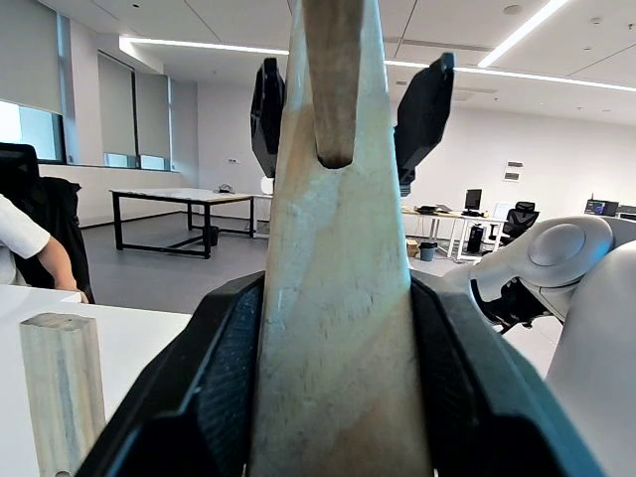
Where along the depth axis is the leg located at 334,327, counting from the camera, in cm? 7.4 centimeters.
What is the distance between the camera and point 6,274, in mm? 896 millimeters.
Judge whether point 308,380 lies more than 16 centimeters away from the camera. Nope.
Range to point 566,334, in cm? 25.8 centimeters.
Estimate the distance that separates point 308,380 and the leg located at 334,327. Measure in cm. 1.4 centimeters.
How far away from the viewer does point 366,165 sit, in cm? 9.0 centimeters.
